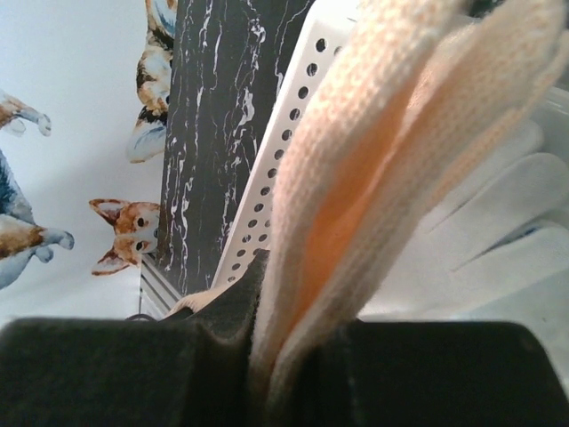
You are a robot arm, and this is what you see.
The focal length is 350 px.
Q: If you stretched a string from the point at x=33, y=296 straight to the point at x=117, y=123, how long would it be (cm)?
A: 32.3cm
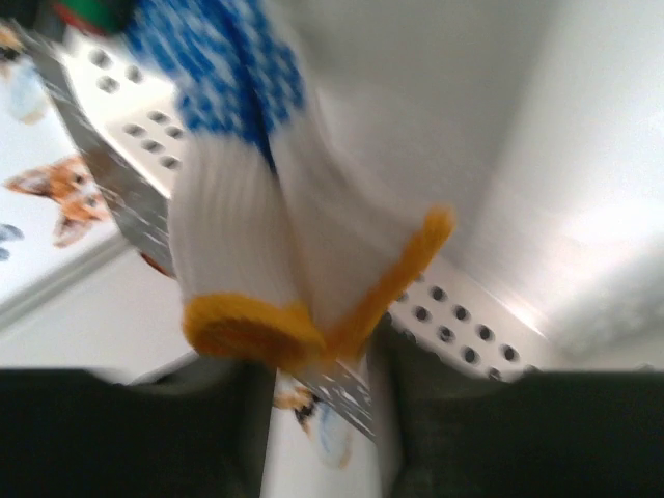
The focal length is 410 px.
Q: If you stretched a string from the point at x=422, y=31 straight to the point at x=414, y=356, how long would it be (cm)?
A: 11.8cm
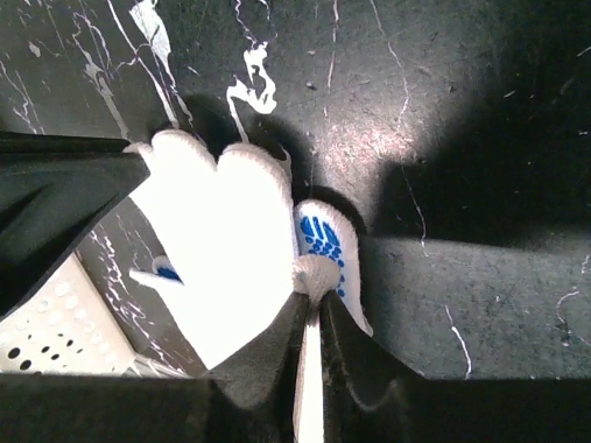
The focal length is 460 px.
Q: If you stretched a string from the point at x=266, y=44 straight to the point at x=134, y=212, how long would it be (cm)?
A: 14.5cm
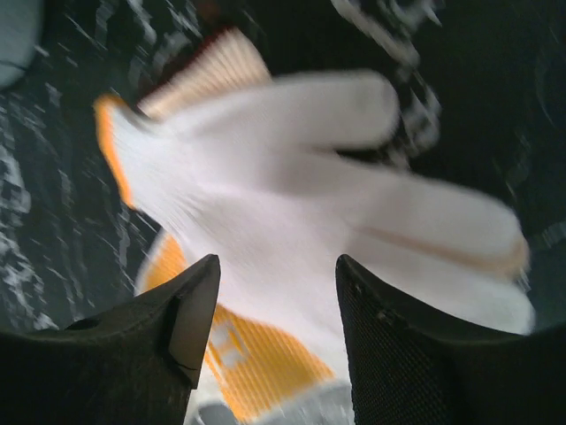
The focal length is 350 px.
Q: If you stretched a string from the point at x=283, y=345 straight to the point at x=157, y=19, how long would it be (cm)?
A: 21.7cm
